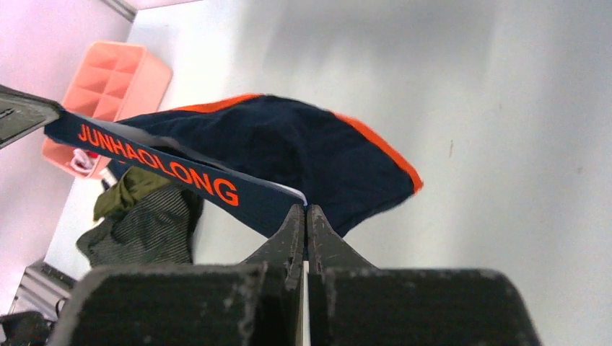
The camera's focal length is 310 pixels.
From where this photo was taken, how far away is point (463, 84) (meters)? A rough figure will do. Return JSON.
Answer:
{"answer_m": 0.43}
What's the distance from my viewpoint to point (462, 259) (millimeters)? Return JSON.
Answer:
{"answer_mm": 382}
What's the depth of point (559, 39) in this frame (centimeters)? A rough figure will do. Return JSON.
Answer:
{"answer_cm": 40}
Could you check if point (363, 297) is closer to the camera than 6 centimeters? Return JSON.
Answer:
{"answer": true}
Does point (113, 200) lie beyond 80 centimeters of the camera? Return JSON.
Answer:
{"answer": false}
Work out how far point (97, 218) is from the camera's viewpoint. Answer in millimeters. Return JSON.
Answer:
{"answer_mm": 626}
